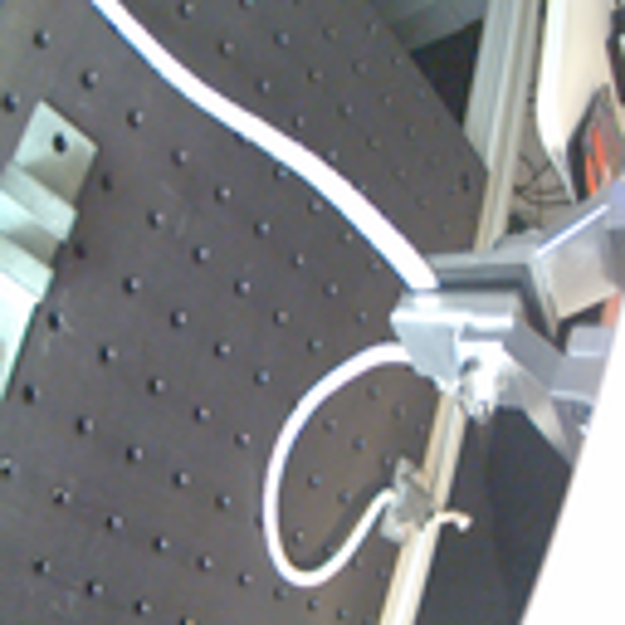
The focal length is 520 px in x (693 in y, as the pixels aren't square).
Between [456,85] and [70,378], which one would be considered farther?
[456,85]

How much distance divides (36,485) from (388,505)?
21.0cm

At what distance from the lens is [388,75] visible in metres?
0.315

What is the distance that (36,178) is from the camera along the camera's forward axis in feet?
0.623

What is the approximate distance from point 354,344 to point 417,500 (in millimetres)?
93

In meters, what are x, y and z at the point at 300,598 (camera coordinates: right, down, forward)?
(-0.005, 0.120, 0.280)

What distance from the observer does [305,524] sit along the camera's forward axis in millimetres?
281

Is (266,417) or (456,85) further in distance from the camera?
(456,85)

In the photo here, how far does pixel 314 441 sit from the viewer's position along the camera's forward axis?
0.932 ft

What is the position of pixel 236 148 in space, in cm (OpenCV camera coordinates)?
(-3.6, -6.2, 25.0)

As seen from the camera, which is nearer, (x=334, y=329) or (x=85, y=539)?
(x=85, y=539)

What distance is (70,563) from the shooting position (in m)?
0.202

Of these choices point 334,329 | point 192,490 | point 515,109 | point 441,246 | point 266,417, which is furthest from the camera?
point 515,109

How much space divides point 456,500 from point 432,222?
15.6 cm

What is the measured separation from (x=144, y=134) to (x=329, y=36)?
126 millimetres

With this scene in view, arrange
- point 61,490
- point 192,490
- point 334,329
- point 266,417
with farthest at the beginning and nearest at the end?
point 334,329 → point 266,417 → point 192,490 → point 61,490

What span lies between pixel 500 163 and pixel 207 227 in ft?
0.848

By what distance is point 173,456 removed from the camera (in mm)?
232

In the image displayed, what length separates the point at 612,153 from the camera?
509 mm

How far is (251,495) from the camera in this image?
0.850 ft

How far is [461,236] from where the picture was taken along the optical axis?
0.362m

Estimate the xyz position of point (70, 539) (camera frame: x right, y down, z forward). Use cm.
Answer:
(-10.3, 7.2, 20.2)

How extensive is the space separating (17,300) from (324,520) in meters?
0.187
